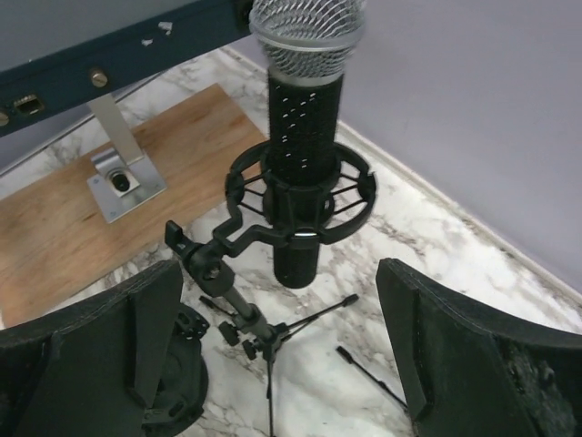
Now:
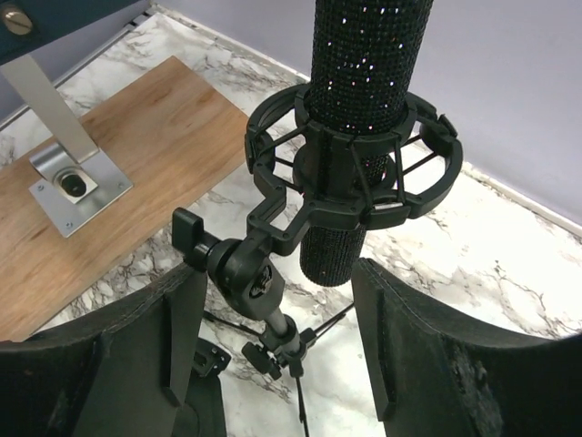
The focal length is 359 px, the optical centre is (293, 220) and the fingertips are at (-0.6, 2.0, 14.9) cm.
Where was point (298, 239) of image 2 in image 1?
[240, 248]
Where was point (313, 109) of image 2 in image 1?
[270, 163]
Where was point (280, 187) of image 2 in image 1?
[238, 213]
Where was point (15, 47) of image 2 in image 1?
[95, 93]
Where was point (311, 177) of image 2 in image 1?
[269, 207]
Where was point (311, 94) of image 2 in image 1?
[270, 152]
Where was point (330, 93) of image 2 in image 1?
[277, 156]
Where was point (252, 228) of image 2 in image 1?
[214, 237]
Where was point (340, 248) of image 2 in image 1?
[296, 258]
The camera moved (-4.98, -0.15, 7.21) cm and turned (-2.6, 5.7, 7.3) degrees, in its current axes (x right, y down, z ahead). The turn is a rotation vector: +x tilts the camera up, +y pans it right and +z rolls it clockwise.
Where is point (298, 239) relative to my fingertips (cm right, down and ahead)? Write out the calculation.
In image 1: (240, 248)
Lens distortion: small
With the camera's turn undone = (240, 248) rotated by (2.6, -5.7, -7.3) degrees = (206, 241)
Shift in x = 206 - 298 = -92 px
Pixels from centre = 206 - 293 = -87 px
Depth = (focal length · move right - pixels from centre · move ahead) / shift = (359 · (-4.98) - (-87) · 7.21) / (-92) = (-1787.82 - (-627.27)) / (-92) = -1160.55 / (-92) = 12.6 cm
Right of the camera = (x - centre x) · depth / focal length = (298 - 293) · 12.6 / 359 = 0.2 cm
Down from the camera = (y - centre y) · depth / focal length = (239 - 220) · 12.6 / 359 = 0.7 cm
From the fingertips = (right, down, depth) - fingertips = (0.2, 0.7, 12.6) - (-0.6, 2.0, 14.9) = (0.8, -1.3, -2.3) cm
Is that point where the fingertips would close? no
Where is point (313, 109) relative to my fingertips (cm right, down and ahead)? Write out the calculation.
In image 1: (270, 163)
Lens distortion: small
With the camera's turn undone = (270, 163) rotated by (2.6, -5.7, -7.3) degrees = (225, 151)
Shift in x = 225 - 313 = -88 px
Pixels from centre = 225 - 293 = -68 px
Depth = (focal length · move right - pixels from centre · move ahead) / shift = (359 · (-4.98) - (-68) · 7.21) / (-88) = (-1787.82 - (-490.28)) / (-88) = -1297.54 / (-88) = 14.7 cm
Right of the camera = (x - centre x) · depth / focal length = (313 - 293) · 14.7 / 359 = 0.8 cm
Down from the camera = (y - centre y) · depth / focal length = (109 - 220) · 14.7 / 359 = -4.5 cm
From the fingertips = (right, down, depth) - fingertips = (0.8, -4.5, 14.7) - (-0.6, 2.0, 14.9) = (1.4, -6.5, -0.2) cm
Is that point where the fingertips would close? no
